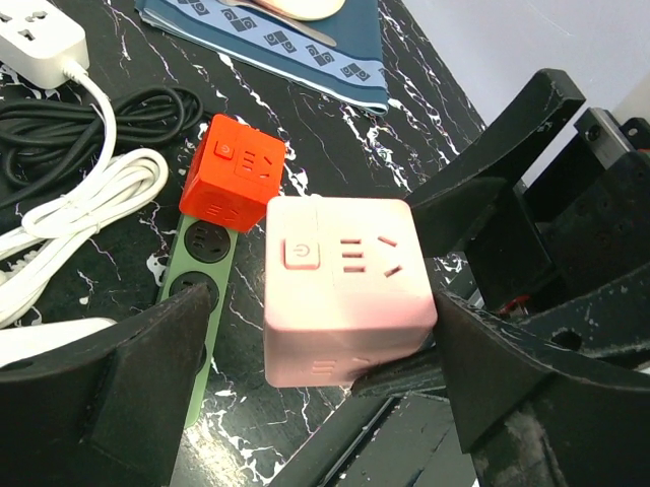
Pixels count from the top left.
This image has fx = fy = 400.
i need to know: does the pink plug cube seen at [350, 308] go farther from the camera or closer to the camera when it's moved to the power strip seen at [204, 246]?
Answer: Farther.
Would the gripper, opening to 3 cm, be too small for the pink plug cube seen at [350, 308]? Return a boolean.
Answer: True
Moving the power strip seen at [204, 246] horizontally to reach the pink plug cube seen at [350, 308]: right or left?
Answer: Right.
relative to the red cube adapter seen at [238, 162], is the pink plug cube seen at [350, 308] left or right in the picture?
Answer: Right.
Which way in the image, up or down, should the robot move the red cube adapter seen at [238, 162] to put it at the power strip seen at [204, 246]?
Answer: Down.
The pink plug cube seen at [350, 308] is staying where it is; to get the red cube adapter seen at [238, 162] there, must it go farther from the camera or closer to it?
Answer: Closer.
